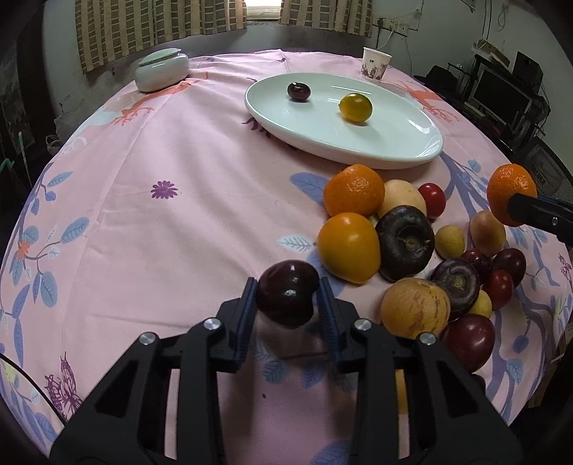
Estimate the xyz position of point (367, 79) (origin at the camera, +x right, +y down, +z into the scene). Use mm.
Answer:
(194, -355, 417)

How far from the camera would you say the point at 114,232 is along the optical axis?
0.463ft

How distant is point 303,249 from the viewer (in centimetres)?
14.4

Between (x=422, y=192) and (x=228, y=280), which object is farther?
(x=422, y=192)

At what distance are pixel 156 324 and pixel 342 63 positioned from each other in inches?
27.41

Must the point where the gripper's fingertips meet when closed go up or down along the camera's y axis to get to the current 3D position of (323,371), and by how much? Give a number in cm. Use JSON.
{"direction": "down", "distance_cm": 4.3}

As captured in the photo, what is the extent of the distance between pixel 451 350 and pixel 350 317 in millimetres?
75

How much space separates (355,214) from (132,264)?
0.154 meters

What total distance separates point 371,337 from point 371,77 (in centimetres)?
55.5

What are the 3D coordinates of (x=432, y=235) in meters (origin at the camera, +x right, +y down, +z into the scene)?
(0.096, 0.005, 0.123)

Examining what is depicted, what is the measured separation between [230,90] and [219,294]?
0.341 m

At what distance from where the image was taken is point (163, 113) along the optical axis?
0.269 meters

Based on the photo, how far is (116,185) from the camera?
172mm

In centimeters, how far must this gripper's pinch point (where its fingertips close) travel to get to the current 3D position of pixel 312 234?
4.1

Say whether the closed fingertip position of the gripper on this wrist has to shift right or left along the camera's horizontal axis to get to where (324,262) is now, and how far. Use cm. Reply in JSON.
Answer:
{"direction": "right", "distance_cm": 2.2}

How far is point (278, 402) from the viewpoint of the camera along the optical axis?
87mm

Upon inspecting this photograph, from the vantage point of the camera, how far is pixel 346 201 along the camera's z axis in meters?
0.137

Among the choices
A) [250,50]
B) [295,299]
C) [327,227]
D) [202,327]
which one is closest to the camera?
[202,327]

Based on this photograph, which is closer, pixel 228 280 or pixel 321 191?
pixel 228 280

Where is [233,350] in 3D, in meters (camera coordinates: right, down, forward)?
(-0.019, 0.044, 0.068)

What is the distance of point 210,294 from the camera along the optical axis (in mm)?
122

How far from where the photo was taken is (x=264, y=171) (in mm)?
190

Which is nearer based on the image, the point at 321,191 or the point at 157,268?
the point at 157,268

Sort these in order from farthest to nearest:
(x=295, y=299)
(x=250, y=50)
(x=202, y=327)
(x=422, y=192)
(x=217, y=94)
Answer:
(x=250, y=50) > (x=217, y=94) > (x=422, y=192) > (x=295, y=299) > (x=202, y=327)

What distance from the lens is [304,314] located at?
103 millimetres

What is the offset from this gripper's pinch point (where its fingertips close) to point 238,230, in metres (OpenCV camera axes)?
(-0.033, -0.033, 0.020)

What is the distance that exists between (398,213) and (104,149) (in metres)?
0.350
